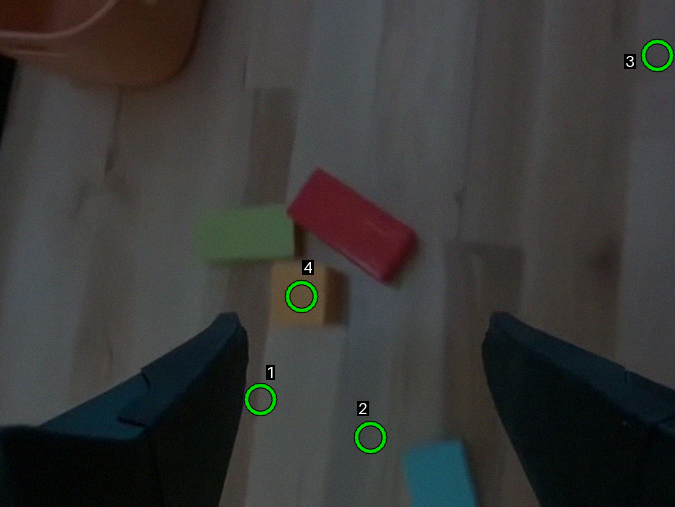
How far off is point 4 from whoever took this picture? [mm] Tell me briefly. Estimated at 237 mm.
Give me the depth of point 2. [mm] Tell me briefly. Approximately 239 mm.
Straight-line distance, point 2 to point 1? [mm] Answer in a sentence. It comes to 64 mm.
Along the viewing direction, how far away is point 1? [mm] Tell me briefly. Close to 255 mm.
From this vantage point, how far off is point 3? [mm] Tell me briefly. 231 mm, roughly.
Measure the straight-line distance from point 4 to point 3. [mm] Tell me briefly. 216 mm
